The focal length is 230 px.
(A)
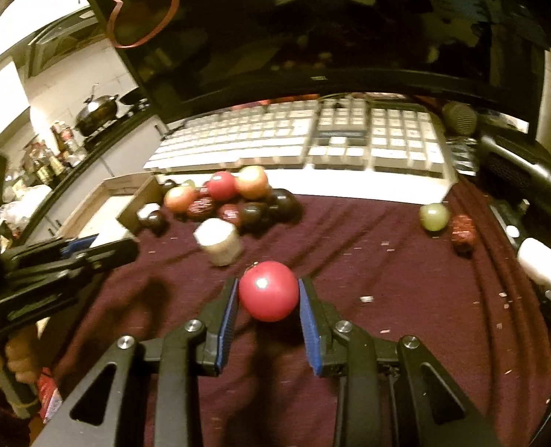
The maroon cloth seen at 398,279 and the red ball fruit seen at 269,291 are 9 cm apart.
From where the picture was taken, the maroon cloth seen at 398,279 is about 13 cm away.
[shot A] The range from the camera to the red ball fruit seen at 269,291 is 11 cm.
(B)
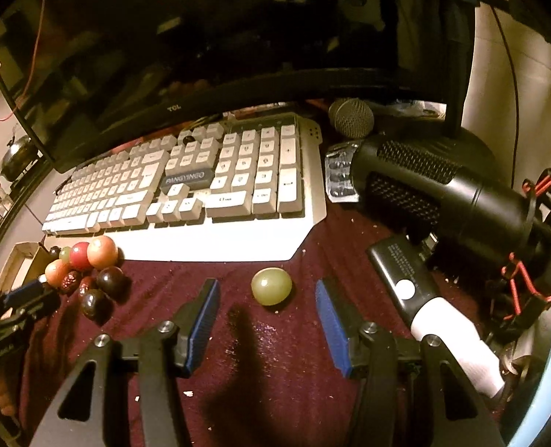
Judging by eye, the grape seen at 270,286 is 12 cm from the camera.
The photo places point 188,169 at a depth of 20 cm.
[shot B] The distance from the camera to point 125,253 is 18 cm.
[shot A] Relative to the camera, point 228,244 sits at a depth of 17 cm.
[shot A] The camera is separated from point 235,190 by 23 cm.
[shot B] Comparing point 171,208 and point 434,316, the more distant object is point 171,208.
